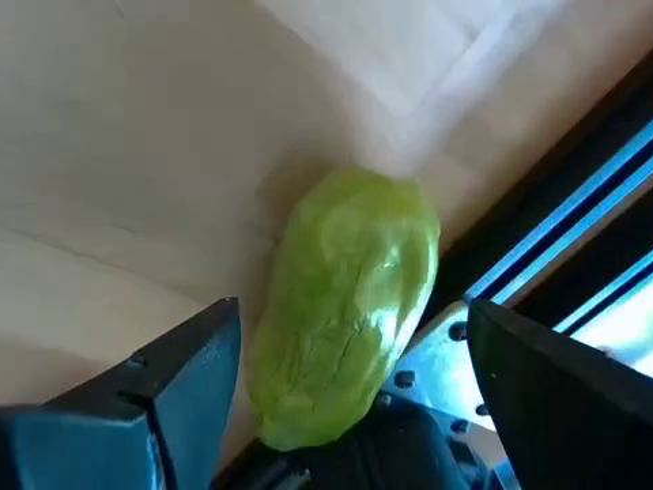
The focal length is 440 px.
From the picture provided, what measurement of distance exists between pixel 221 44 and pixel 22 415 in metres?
0.098

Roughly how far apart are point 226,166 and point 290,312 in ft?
0.151

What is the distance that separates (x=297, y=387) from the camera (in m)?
0.123

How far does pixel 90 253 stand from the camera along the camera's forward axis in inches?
5.29

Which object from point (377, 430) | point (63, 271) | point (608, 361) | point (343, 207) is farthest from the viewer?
point (377, 430)

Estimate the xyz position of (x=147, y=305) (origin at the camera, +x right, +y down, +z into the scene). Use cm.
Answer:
(-6.1, 2.1, 14.9)

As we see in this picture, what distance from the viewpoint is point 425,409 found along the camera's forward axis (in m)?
0.192

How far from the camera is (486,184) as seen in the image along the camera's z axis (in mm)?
148

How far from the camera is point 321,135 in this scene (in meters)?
0.128

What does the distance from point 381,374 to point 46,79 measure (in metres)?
0.116

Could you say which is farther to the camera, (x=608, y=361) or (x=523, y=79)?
(x=523, y=79)

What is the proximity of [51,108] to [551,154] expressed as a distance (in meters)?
0.149

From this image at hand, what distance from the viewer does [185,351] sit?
73mm

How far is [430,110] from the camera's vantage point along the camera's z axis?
130mm

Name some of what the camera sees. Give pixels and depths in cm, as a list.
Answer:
- cucumber (354, 306): 11.3 cm

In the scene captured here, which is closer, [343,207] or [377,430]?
[343,207]

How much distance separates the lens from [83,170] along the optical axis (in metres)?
0.120

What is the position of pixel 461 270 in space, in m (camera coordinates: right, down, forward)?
(0.049, 0.009, 0.159)
